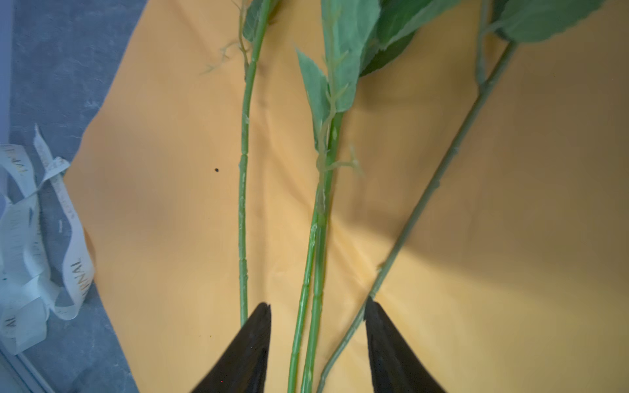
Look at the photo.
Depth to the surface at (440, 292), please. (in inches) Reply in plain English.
About 4.9 inches.
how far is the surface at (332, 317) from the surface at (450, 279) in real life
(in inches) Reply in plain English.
3.1 inches or so.
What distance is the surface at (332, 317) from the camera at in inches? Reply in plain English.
Around 5.9 inches.
